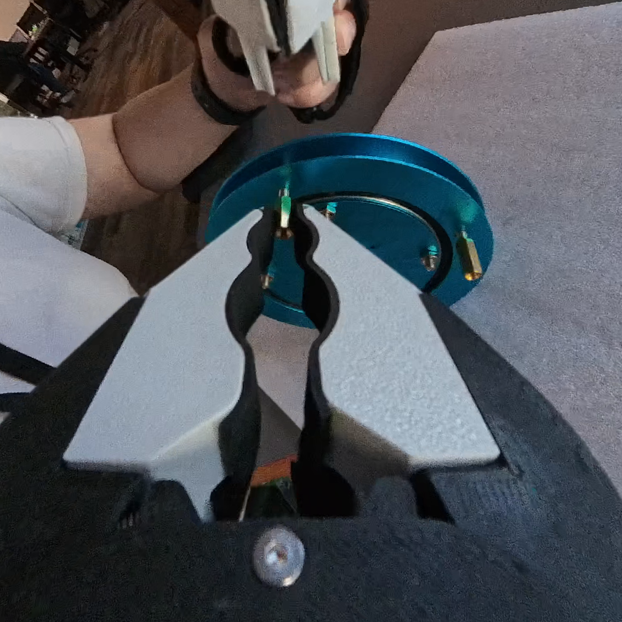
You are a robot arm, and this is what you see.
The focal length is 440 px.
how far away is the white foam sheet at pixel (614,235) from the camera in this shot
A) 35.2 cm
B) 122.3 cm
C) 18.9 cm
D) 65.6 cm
C
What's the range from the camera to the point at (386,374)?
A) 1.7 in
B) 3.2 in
B
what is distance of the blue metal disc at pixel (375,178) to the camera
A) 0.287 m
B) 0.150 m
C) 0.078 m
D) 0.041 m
B
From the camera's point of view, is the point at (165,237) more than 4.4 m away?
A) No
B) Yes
A
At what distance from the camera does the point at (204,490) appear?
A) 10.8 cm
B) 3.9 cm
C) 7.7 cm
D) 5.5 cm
C
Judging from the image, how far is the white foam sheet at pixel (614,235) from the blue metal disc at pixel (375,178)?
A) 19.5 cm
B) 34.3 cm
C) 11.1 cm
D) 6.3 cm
C
